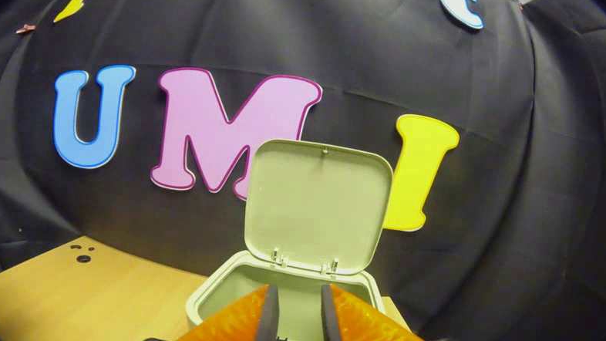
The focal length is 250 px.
The physical width of the lid at (320, 184) comes out to 18.8 centimetres.
